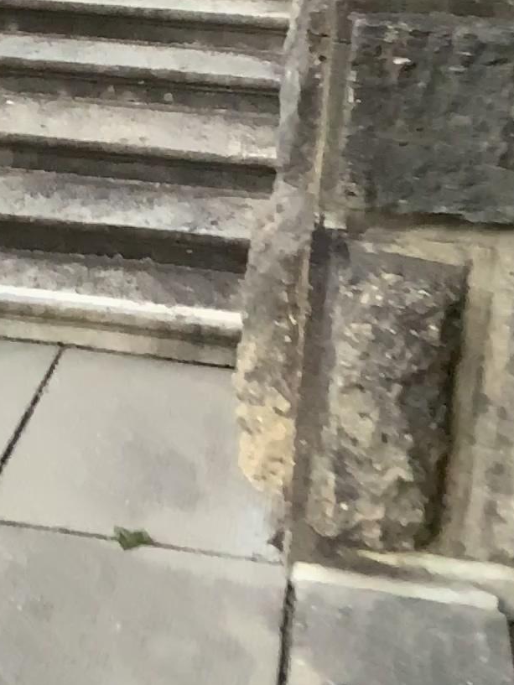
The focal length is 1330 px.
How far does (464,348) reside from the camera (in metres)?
2.50

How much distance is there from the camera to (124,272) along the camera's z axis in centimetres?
381

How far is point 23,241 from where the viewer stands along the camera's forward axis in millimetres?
3930

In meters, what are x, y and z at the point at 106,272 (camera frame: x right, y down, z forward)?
(-0.43, -0.20, 3.81)

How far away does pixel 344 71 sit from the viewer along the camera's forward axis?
239cm

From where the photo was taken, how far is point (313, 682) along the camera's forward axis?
244 centimetres

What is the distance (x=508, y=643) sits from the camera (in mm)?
2700

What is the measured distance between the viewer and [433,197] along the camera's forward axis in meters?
2.36

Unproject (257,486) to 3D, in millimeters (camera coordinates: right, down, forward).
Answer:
(-4, 315, 3044)

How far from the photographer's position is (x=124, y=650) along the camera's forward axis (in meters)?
2.48

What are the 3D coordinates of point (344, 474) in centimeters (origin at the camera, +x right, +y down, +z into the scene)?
(16, 24, 259)

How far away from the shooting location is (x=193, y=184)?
4083 mm
